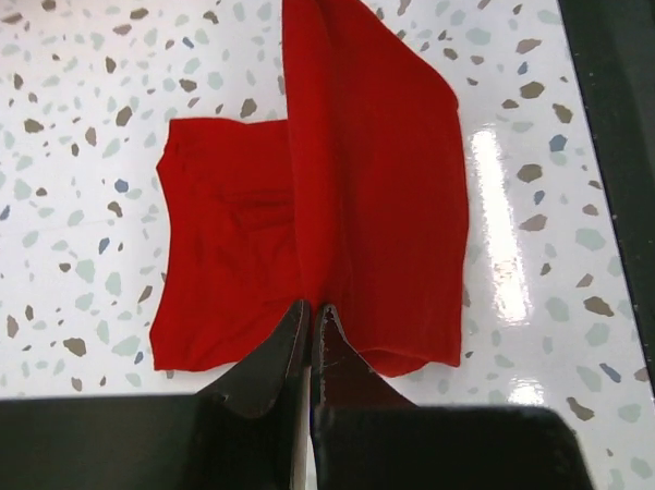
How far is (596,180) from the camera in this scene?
0.316 metres

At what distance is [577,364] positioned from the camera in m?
0.296

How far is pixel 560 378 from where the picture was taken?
0.297m

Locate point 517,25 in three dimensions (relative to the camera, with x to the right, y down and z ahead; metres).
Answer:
(0.160, -0.185, 0.350)

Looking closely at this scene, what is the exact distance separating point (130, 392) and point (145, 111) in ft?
0.844

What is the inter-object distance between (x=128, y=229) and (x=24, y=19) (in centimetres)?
28.1

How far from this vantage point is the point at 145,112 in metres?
0.408

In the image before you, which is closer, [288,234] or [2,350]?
[288,234]

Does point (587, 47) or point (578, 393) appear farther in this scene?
point (587, 47)

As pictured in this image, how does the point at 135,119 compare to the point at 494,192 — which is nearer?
the point at 494,192

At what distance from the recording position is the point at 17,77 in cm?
44.7

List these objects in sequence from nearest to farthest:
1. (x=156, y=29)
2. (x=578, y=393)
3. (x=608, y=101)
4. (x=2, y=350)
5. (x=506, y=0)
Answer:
(x=578, y=393), (x=608, y=101), (x=506, y=0), (x=2, y=350), (x=156, y=29)

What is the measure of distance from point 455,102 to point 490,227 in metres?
0.105

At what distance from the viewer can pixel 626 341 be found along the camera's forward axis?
0.292 m

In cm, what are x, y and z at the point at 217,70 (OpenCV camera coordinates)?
(-10.4, -16.5, 40.1)

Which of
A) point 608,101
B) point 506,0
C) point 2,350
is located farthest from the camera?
point 2,350

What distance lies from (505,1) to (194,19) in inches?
11.44

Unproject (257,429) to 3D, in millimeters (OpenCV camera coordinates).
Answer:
(-7, 18, 43)

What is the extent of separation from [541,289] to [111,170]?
38.8 cm

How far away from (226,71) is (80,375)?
0.992 feet

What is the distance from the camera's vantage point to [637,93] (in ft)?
1.044

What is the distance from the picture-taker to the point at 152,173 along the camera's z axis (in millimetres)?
394

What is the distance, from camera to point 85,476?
0.099ft
